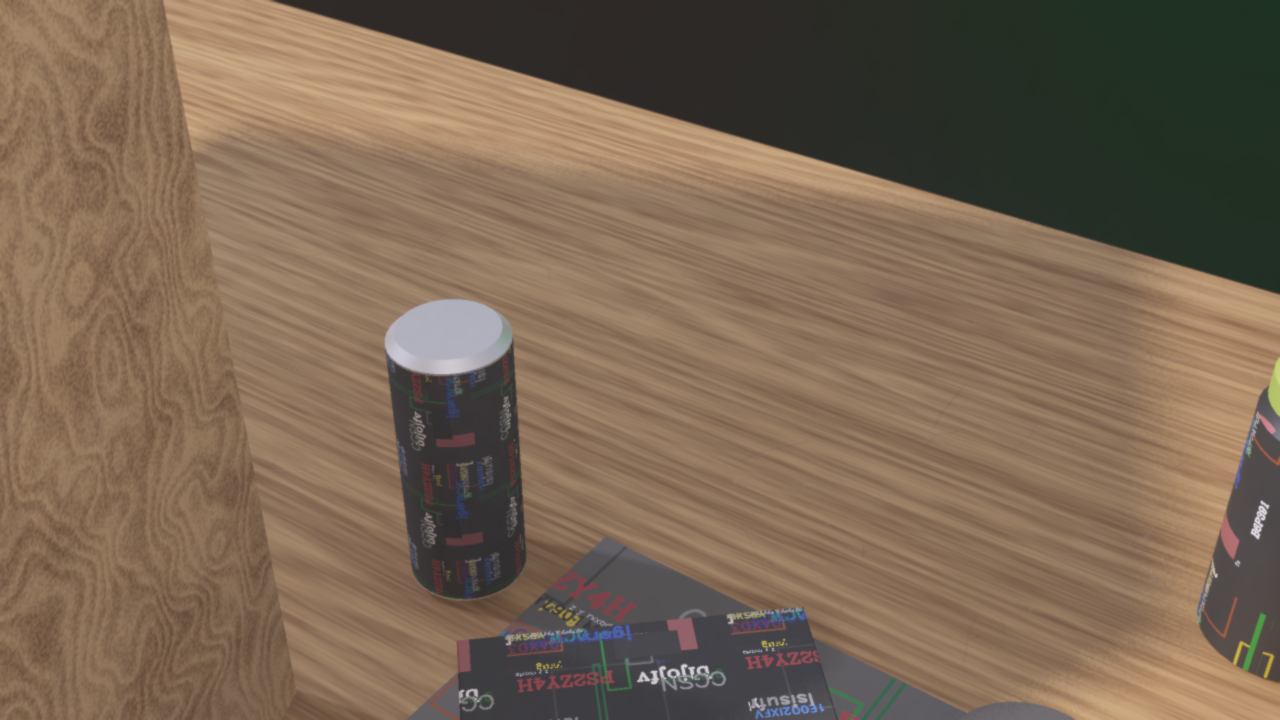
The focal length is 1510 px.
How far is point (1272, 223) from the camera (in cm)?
235.8
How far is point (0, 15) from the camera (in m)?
0.39
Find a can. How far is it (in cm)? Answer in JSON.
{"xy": [458, 447], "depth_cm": 63.1}
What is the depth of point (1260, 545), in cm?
61.2
